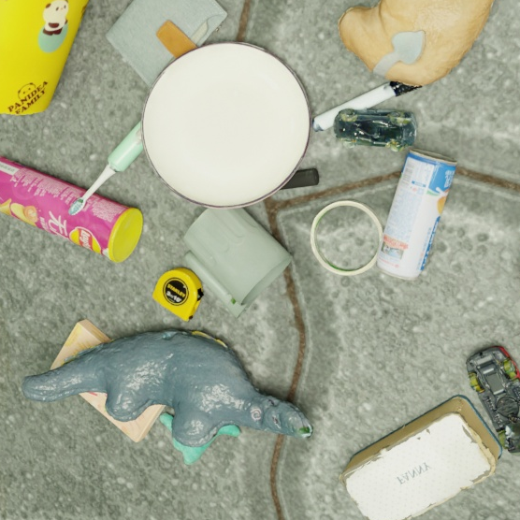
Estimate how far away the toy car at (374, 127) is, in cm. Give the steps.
Endpoints: (333, 124), (416, 132)
True size ~ 8.9 cm
Size in the image = sqrt((416 - 333)**2 + (132 - 124)**2) = 83 px
Focal length ~ 860 px
Depth = focal length * true size / size in the image = 860 * 8.9 / 83 = 92.2 cm
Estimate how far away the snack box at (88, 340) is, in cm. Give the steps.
Endpoints: (66, 338), (154, 422)
True size ~ 16.0 cm
Size in the image = sqrt((154 - 66)**2 + (422 - 338)**2) = 122 px
Depth = focal length * true size / size in the image = 860 * 16.0 / 122 = 112.8 cm
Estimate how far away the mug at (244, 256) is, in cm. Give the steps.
Endpoints: (195, 218), (265, 288)
True size ~ 11.7 cm
Size in the image = sqrt((265 - 195)**2 + (288 - 218)**2) = 99 px
Depth = focal length * true size / size in the image = 860 * 11.7 / 99 = 101.6 cm
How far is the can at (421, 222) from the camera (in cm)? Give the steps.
Endpoints: (434, 154), (394, 277)
True size ~ 13.9 cm
Size in the image = sqrt((434 - 394)**2 + (277 - 154)**2) = 129 px
Depth = focal length * true size / size in the image = 860 * 13.9 / 129 = 92.7 cm
